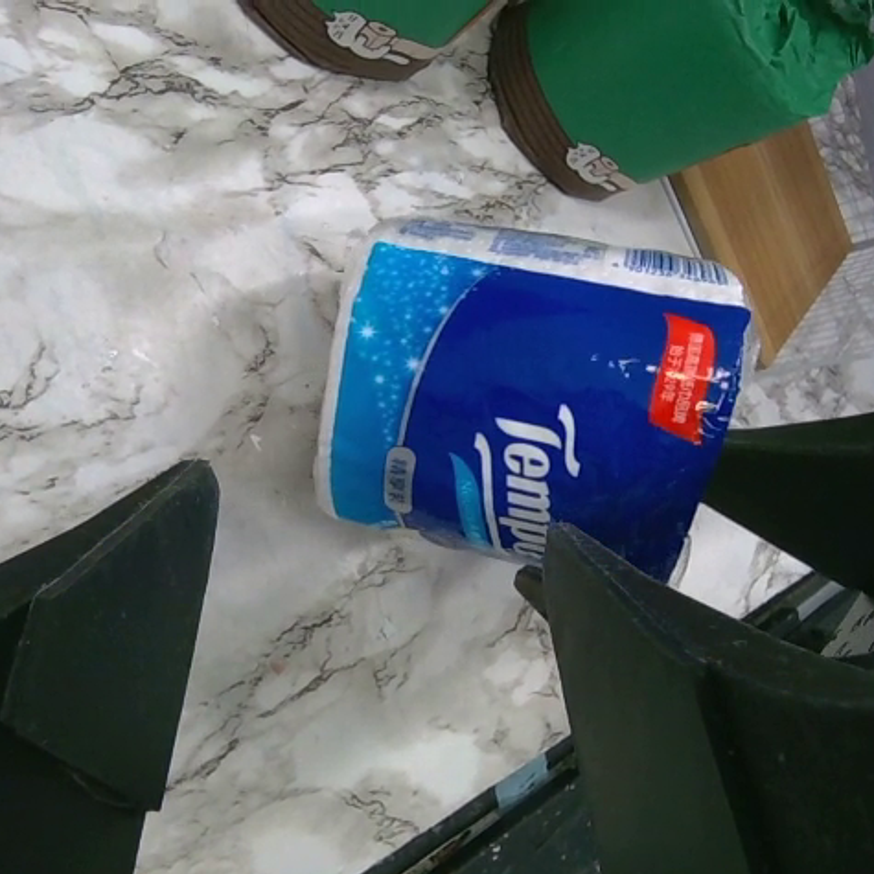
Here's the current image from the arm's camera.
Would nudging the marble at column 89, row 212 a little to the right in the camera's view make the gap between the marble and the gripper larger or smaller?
smaller
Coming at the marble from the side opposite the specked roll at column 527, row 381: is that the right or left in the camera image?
left
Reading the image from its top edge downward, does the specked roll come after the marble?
yes
